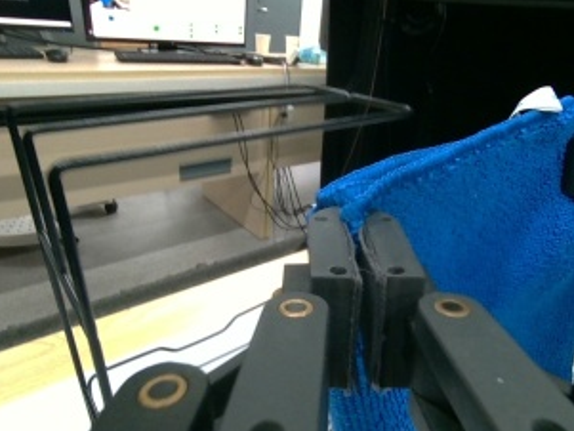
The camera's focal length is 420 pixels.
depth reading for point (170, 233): 6 ft
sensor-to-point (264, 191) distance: 6 ft
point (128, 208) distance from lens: 7 ft
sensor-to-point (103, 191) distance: 5 ft
